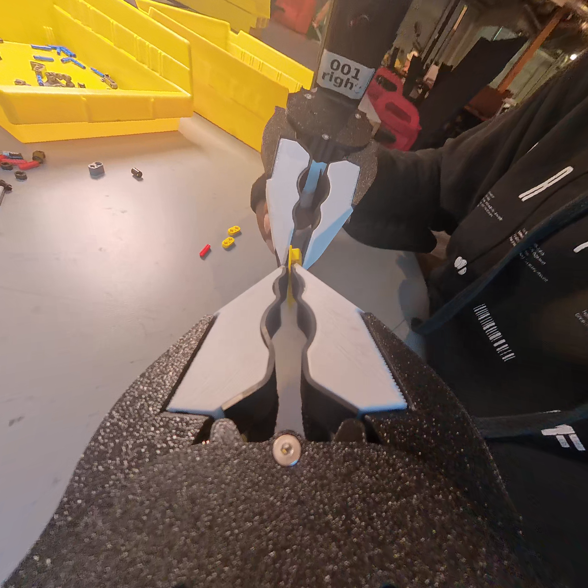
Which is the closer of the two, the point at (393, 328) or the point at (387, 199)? The point at (393, 328)
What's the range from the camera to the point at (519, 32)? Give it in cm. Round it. About 444 cm
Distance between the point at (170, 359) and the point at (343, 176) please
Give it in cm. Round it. About 17 cm
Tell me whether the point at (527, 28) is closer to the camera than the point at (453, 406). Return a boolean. False
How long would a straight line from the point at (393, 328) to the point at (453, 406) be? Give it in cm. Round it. About 21 cm
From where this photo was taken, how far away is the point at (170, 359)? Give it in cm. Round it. About 8 cm
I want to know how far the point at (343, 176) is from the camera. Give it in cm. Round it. About 19 cm
